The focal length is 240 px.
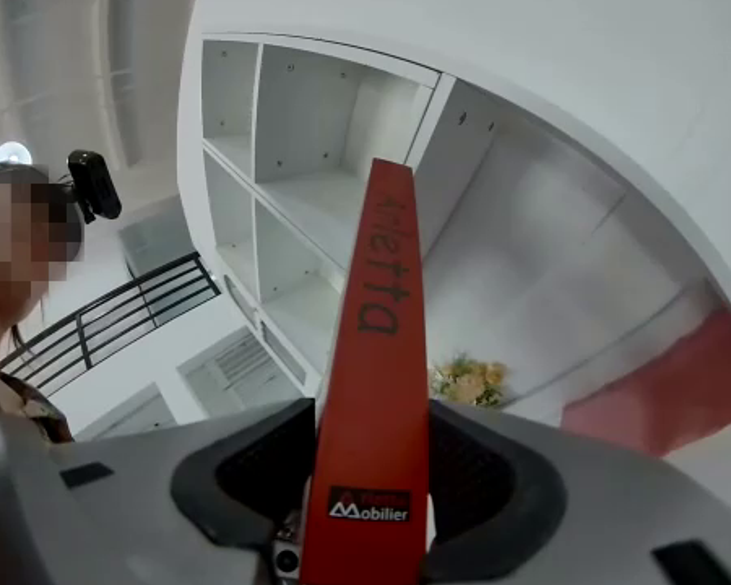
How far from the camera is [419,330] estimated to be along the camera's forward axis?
109 mm

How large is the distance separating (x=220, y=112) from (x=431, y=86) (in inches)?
24.59

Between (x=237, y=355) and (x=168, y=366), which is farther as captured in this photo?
(x=237, y=355)

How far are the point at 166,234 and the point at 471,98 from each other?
4.366 metres

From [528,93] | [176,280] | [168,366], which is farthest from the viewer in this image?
[176,280]

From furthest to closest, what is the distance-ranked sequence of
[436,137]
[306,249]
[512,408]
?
[306,249] → [512,408] → [436,137]

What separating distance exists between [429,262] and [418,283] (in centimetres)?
47.6

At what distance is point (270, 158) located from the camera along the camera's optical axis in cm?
42.4

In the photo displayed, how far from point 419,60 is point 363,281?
213mm

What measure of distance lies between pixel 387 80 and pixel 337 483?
586mm

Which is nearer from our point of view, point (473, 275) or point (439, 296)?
point (473, 275)

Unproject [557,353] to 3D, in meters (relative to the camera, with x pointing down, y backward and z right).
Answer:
(0.138, -0.444, 0.411)

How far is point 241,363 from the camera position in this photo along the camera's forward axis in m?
2.713

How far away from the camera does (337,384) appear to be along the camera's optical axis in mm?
95

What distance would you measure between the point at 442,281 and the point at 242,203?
28.15 inches

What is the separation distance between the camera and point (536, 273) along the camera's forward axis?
0.411 meters

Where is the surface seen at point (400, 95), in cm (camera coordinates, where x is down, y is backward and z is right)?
(-38.7, -39.5, 6.8)

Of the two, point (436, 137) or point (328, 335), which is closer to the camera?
point (436, 137)

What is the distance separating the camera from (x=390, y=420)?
0.295ft

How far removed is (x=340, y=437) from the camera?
83mm

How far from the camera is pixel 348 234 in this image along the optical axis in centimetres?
42.0

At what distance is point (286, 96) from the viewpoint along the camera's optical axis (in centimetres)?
34.8

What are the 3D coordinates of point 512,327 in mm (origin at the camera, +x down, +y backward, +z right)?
(82, -498, 325)
